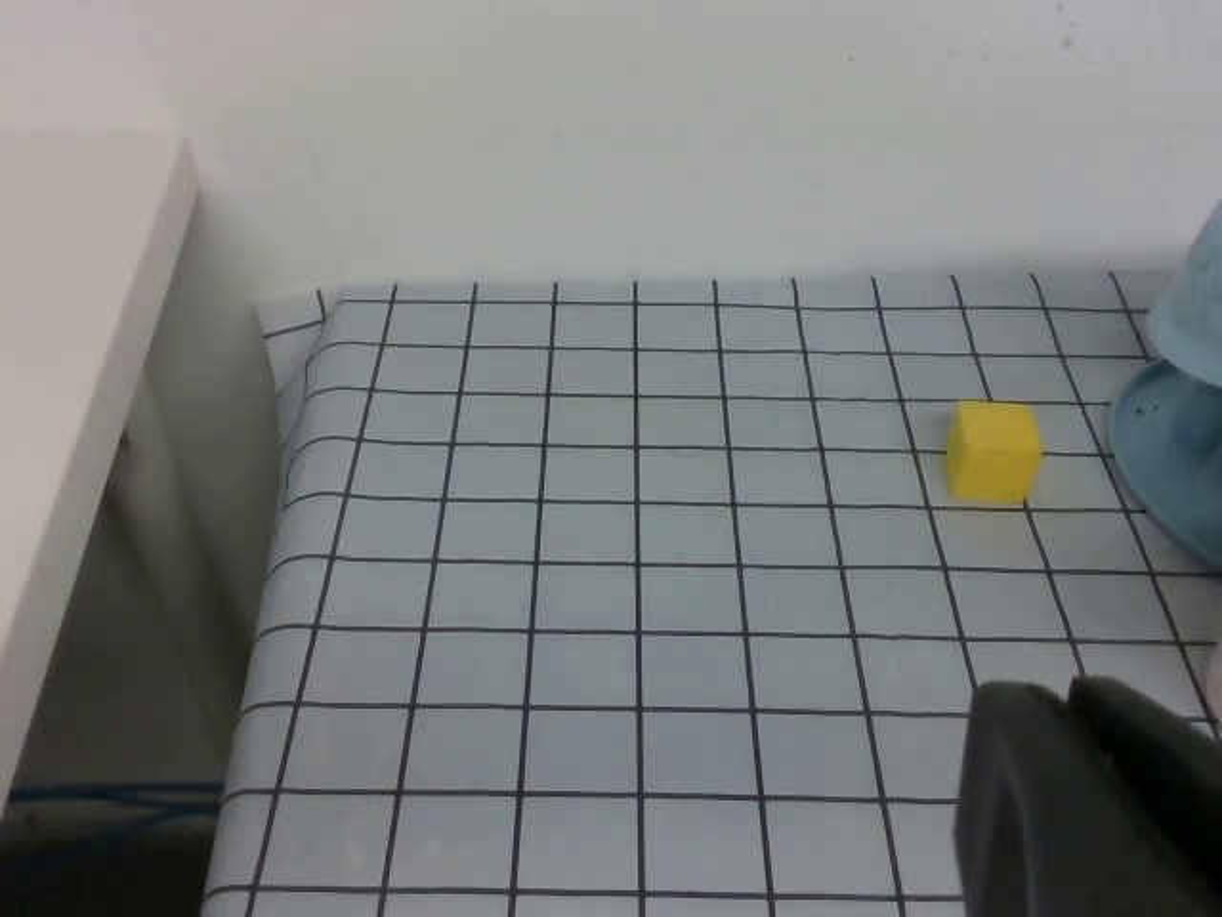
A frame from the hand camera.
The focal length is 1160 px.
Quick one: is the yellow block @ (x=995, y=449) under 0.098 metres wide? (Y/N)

Y

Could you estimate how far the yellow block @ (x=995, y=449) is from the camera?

roughly 23.4 inches

